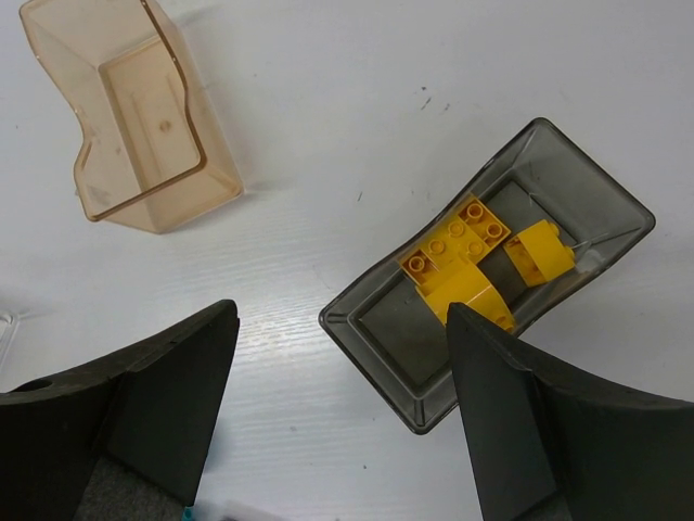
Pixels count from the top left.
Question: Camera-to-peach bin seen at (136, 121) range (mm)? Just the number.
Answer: 325

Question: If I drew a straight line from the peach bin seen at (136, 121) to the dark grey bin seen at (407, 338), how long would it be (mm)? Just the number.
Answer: 261

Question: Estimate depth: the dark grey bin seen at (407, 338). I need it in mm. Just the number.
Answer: 277

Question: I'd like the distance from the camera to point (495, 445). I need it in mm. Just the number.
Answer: 97

